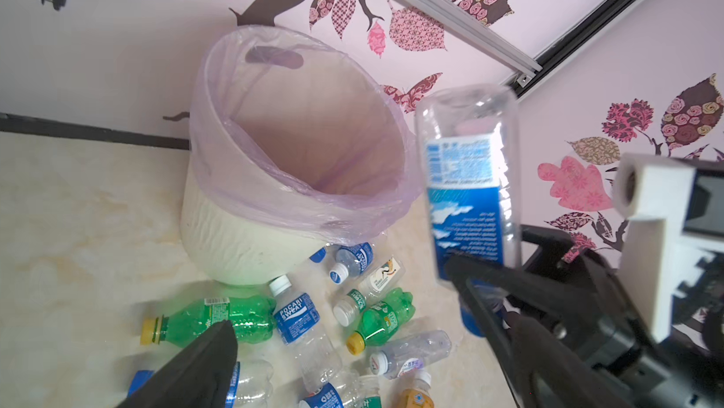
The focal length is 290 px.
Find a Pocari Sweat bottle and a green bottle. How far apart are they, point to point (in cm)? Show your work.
Pocari Sweat bottle: at (468, 135), depth ≈ 15.7 cm
Green bottle: at (382, 319), depth ≈ 53.3 cm
Gap in the image plane ≈ 27.1 cm
Depth gap = 53.3 - 15.7 = 37.6 cm
Total distance = sqrt(gap in the image plane^2 + depth gap^2) = sqrt(27.1^2 + 37.6^2) = 46.3 cm
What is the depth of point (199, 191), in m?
0.34
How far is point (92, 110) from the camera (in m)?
0.48
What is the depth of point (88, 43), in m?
0.40
